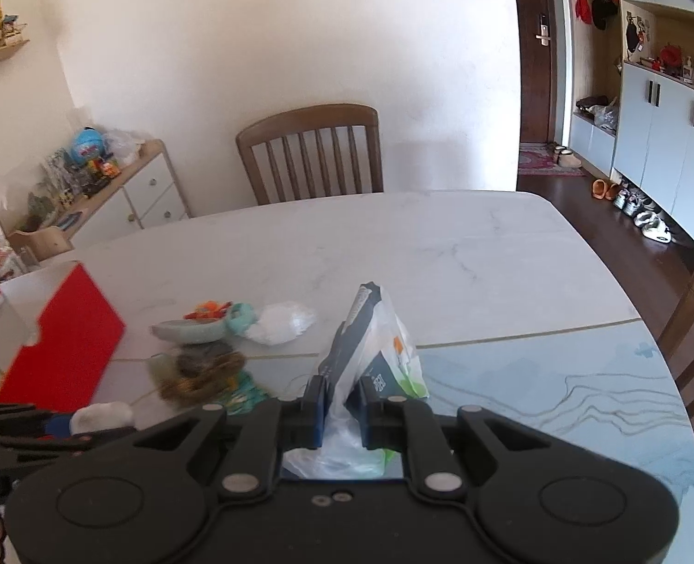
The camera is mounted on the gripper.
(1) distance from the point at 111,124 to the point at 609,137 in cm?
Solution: 289.6
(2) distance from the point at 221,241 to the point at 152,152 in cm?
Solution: 87.0
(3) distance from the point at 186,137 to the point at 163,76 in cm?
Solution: 26.0
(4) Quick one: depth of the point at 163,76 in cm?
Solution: 91.6
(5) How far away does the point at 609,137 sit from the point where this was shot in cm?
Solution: 175.4
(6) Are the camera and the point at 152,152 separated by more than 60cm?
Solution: yes
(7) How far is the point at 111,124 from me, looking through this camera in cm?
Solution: 99.9
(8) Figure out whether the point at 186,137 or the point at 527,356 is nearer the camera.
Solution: point at 527,356
